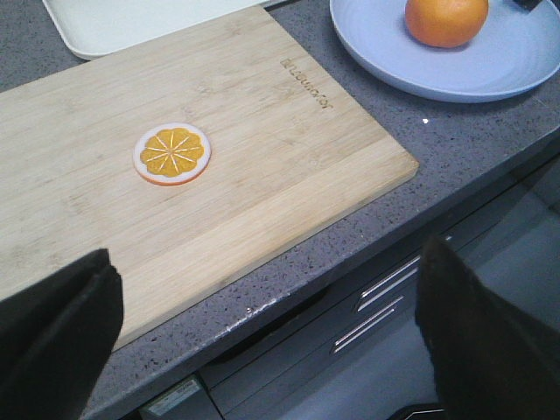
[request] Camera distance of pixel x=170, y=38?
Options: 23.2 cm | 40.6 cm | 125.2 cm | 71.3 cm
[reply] 40.6 cm
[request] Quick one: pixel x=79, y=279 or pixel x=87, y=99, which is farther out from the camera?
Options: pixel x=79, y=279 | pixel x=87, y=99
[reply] pixel x=87, y=99
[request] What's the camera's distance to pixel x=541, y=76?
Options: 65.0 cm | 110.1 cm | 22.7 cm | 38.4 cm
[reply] 38.4 cm
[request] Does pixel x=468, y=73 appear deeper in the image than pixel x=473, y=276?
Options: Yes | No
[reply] Yes
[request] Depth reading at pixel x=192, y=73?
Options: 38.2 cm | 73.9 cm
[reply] 38.2 cm
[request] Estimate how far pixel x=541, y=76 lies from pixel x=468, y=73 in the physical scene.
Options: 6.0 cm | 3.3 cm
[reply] 6.0 cm
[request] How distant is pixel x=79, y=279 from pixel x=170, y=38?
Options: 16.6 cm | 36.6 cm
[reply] 36.6 cm
